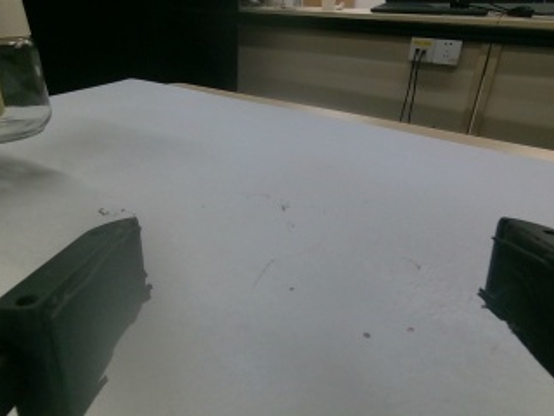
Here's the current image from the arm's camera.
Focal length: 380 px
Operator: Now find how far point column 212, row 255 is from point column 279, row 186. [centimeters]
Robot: roughly 10.2 centimeters
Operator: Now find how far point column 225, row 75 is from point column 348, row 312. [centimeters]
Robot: roughly 142.3 centimeters
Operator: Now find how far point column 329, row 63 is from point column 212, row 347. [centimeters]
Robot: roughly 157.0 centimeters
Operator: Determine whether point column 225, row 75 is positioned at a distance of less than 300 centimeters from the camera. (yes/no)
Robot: yes
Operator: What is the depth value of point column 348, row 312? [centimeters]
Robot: roughly 19.0 centimeters
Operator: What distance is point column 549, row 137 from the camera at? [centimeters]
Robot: roughly 127.5 centimeters
